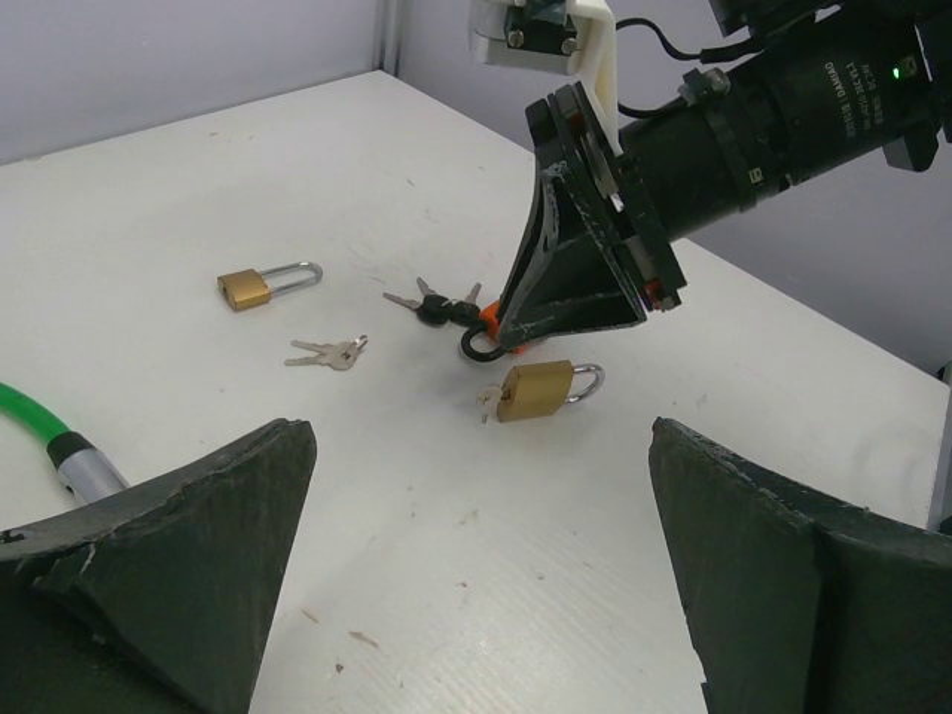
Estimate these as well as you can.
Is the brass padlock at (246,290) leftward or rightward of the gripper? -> left
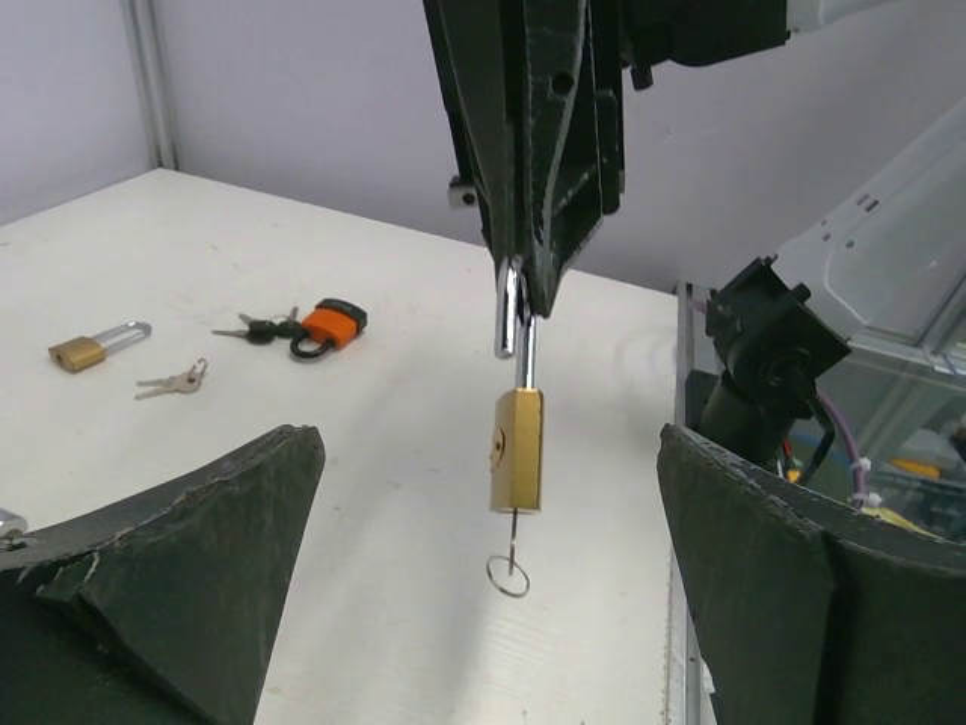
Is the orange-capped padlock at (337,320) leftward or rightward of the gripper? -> left
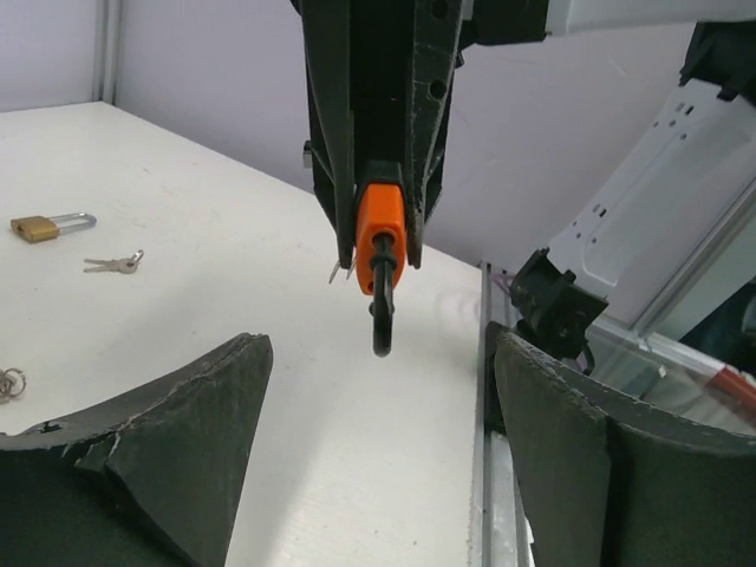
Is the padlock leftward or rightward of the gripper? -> left
